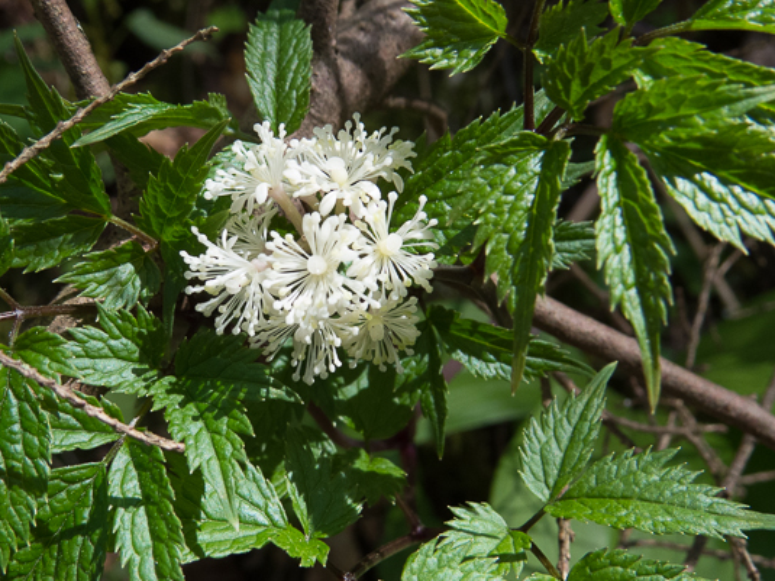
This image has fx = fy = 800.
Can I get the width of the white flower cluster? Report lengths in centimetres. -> Approximately 5.4 centimeters
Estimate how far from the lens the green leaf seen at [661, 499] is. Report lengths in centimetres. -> Approximately 18.6 centimeters
